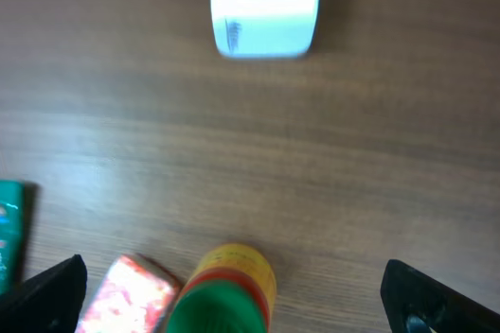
What's the hand-relative offset to the white barcode scanner? (in centimeters)
Right: 2.6 cm, then up: 7.2 cm, then forward: 21.4 cm.
Give the vertical distance between the gripper's pointing direction and the package located at <138, 289> in the hand-mounted camera view. (in centimeters)
Down: 12.6 cm.
how far away is the package located at <138, 289> from the camera in this shot
(in centimeters)
24.8 cm.
The package located at <138, 289> - right of the hand or not?
No.
